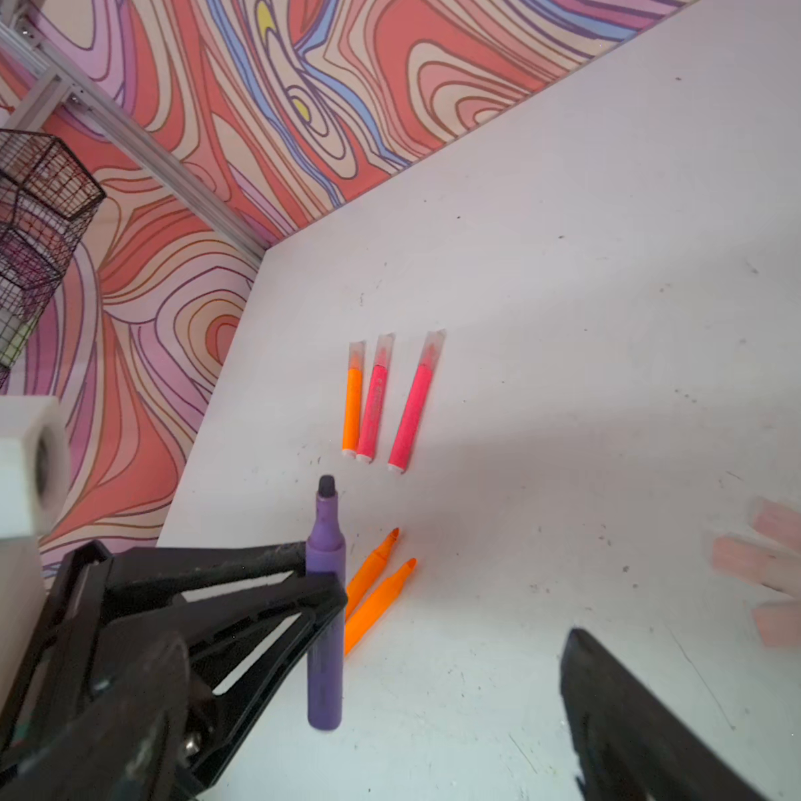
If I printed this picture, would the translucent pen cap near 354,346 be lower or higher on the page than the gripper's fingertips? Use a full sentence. In the picture, the translucent pen cap near 354,346 appears higher than the gripper's fingertips.
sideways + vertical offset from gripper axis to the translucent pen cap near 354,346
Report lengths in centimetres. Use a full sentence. To line the gripper up with the translucent pen cap near 354,346 in its own frame, it should move 2 centimetres left and 10 centimetres down.
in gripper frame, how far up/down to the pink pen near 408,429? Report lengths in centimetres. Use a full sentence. The up/down offset of the pink pen near 408,429 from the tool axis, in the tool frame, is 12 centimetres down.
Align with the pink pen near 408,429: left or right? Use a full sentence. Relative to the end effector, the pink pen near 408,429 falls on the right.
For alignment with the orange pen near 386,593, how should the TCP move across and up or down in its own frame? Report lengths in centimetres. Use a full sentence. To center the orange pen near 386,593 on the tool axis, the gripper moves 1 centimetre right and 20 centimetres down.
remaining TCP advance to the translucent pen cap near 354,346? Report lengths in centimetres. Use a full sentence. The approach-axis offset between the TCP and the translucent pen cap near 354,346 is 44 centimetres.
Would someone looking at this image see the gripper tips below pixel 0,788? No.
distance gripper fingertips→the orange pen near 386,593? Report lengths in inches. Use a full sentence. From the end effector fingertips to the orange pen near 386,593 it is 11 inches.
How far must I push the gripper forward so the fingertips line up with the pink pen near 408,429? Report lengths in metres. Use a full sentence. The forward distance from the fingertips along the approach axis to the pink pen near 408,429 is 0.30 metres.
